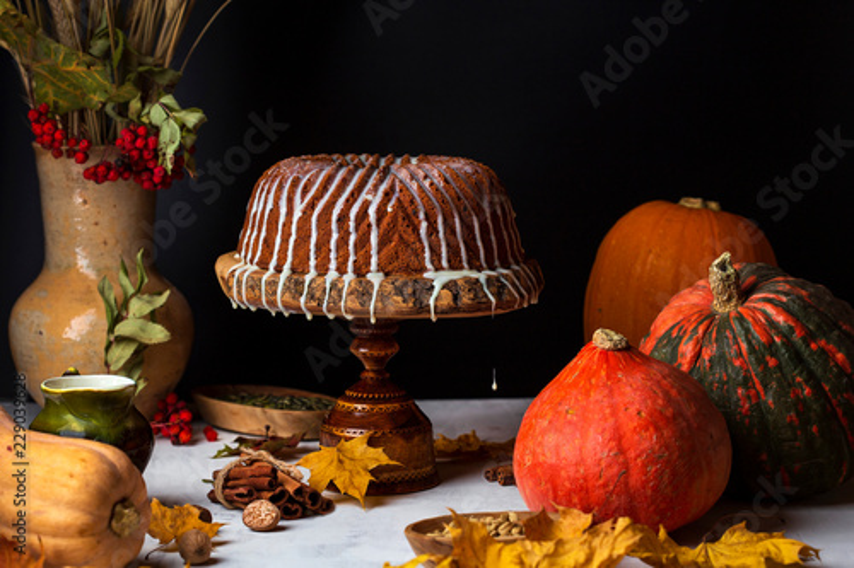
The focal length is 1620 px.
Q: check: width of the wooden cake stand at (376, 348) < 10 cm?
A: nope
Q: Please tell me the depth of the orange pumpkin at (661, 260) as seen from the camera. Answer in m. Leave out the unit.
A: 1.634
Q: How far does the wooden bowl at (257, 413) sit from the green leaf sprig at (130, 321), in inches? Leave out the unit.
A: 7.0
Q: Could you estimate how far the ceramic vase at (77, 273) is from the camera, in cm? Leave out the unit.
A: 158.3
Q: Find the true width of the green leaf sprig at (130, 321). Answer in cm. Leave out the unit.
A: 5.7
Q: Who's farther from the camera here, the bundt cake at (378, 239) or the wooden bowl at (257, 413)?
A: wooden bowl
